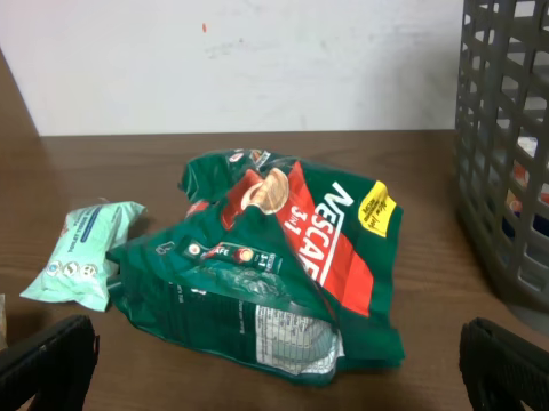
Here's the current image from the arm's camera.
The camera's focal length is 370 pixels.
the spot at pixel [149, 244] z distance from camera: 26.8 centimetres
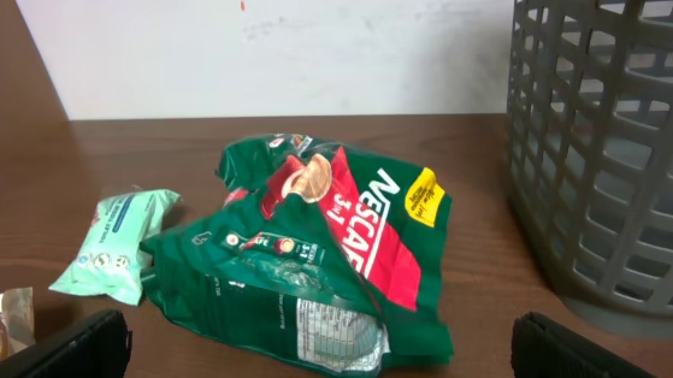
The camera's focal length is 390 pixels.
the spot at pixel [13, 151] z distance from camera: 57.2 centimetres
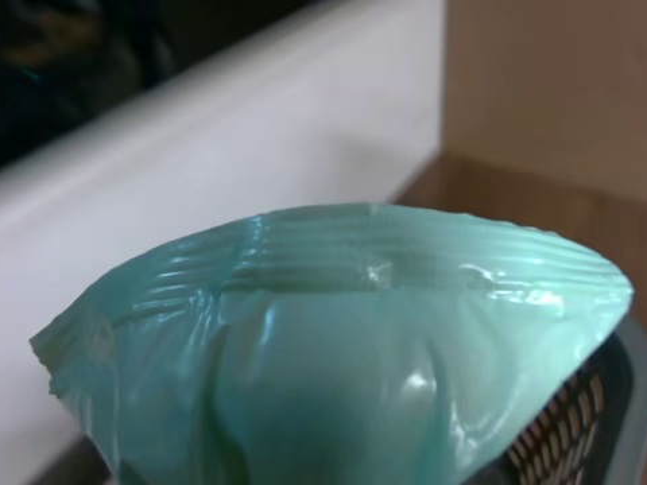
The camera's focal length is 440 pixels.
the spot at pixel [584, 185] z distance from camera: 81.9 centimetres
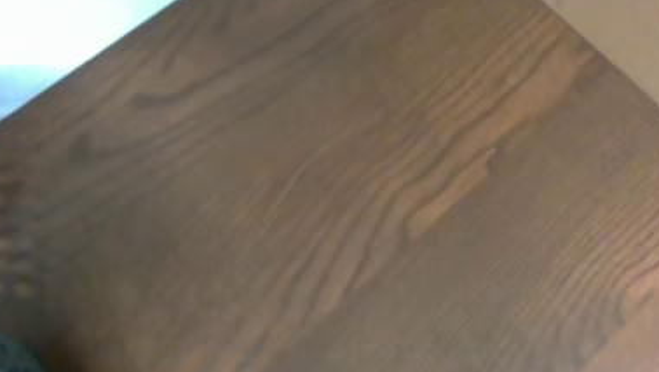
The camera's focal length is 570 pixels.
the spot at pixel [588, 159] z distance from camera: 52.4 centimetres
